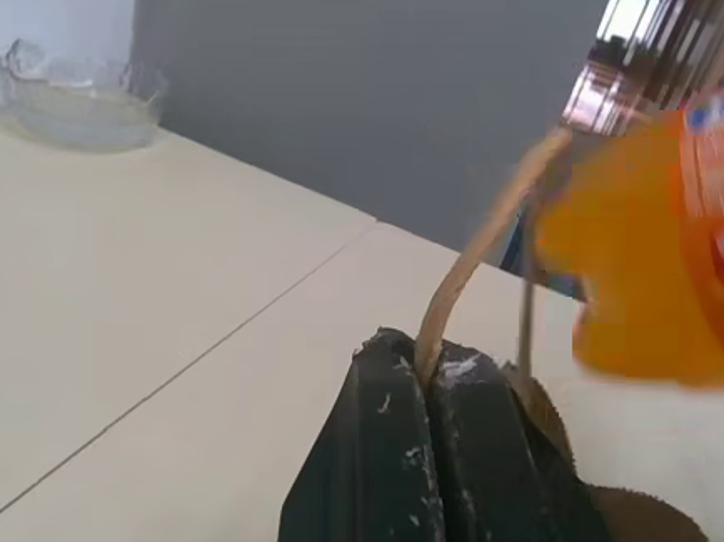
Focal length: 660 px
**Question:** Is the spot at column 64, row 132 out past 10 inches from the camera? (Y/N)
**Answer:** Y

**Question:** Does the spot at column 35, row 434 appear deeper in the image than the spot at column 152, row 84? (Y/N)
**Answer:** N

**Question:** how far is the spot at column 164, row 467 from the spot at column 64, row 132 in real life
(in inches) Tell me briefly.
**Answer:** Just about 17.0 inches.

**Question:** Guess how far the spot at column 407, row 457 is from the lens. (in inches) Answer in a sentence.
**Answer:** I'd estimate 2.5 inches.

